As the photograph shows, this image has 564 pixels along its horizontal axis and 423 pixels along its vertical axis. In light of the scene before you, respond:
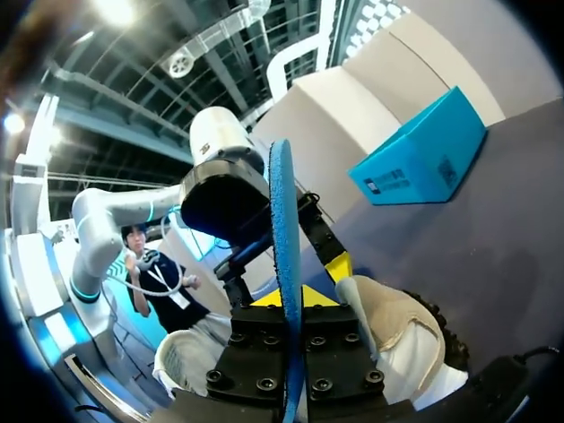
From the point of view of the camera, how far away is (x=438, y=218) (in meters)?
0.234

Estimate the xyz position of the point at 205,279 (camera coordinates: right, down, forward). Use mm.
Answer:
(-889, 768, 1953)

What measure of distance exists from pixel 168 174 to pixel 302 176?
5621mm

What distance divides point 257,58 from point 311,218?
5848 mm

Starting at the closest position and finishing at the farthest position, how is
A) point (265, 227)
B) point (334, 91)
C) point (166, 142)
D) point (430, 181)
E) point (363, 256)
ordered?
point (265, 227) < point (430, 181) < point (363, 256) < point (334, 91) < point (166, 142)

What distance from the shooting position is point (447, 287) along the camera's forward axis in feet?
0.418

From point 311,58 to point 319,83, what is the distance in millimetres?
4913

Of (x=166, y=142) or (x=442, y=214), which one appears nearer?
(x=442, y=214)

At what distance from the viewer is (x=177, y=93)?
3631mm

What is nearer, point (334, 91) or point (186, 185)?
point (186, 185)

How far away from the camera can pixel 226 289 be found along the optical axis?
182 mm

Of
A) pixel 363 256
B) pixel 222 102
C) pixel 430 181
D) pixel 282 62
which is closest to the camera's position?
pixel 430 181

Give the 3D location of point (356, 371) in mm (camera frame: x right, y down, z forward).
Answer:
(24, 54, 43)

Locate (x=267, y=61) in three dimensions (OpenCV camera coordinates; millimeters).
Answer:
(-500, -4273, 4113)

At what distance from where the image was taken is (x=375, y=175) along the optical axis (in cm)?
43.2

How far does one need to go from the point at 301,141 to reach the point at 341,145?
38.6cm

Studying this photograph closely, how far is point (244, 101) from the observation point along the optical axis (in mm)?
5453

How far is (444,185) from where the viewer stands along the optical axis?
236 millimetres

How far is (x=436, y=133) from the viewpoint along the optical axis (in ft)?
0.765

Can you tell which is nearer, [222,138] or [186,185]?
[186,185]

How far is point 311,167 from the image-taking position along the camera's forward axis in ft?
5.792

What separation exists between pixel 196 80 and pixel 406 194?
17.535 ft

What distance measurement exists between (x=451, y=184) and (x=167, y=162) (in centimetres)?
658.6
